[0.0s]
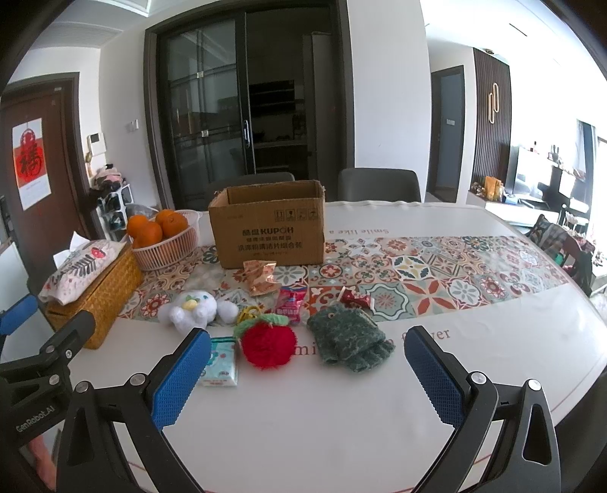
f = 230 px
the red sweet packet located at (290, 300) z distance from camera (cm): 37.4
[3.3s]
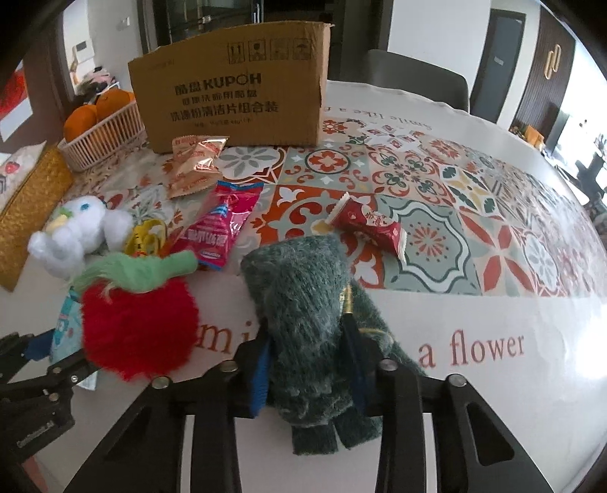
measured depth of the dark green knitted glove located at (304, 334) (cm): 9.8
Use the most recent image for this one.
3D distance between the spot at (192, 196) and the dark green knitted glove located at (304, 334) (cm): 18.1
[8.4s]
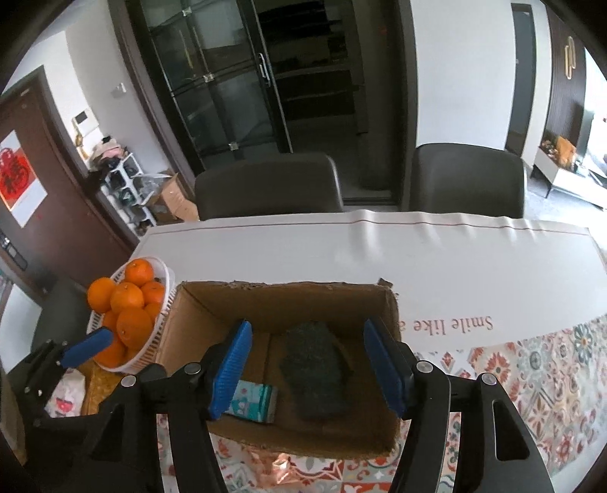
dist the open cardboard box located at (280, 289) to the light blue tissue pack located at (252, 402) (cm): 15.7
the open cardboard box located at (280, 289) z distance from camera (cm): 21.8
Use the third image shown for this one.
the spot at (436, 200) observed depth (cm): 47.3
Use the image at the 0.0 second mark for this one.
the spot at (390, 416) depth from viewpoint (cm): 22.4
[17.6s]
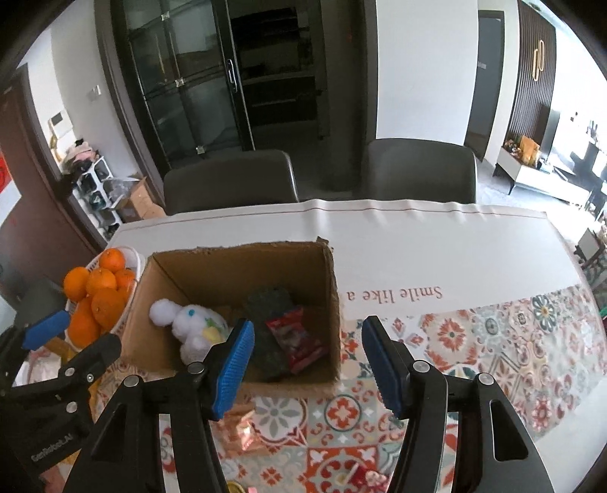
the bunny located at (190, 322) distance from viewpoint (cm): 26.1
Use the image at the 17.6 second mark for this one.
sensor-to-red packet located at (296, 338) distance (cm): 27.8
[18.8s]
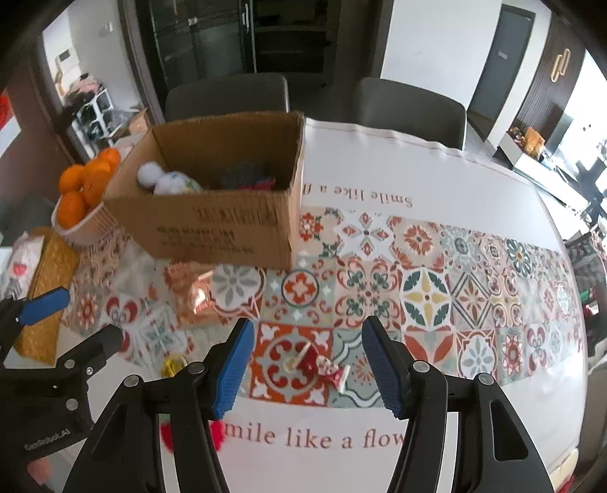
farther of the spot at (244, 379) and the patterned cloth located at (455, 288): patterned cloth located at (455, 288)
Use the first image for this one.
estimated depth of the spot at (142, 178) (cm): 149.9
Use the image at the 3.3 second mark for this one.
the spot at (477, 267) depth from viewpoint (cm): 16.6
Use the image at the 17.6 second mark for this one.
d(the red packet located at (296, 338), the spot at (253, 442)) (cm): 15.6
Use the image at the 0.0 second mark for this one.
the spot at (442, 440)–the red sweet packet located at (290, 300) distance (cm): 30.9
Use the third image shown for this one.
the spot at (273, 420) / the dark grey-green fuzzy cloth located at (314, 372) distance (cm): 9.6
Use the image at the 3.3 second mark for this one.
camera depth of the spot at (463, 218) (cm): 19.7
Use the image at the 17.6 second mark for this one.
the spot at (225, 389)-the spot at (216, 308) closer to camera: spot at (225, 389)
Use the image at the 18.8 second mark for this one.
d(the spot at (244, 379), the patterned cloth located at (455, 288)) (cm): 32.5
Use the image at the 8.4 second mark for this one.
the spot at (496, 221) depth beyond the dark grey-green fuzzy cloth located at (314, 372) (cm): 13.9
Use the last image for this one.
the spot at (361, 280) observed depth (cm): 31.1
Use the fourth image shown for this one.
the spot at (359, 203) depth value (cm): 51.5
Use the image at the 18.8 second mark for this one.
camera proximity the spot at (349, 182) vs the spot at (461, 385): spot at (461, 385)
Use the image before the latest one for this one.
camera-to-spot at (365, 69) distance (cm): 86.2
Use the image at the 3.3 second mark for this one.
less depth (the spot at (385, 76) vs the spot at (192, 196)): spot at (192, 196)
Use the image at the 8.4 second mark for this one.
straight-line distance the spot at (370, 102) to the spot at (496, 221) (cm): 110.1
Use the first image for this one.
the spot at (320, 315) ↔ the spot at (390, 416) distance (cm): 18.4
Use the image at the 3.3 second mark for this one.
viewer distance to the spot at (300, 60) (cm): 15.6
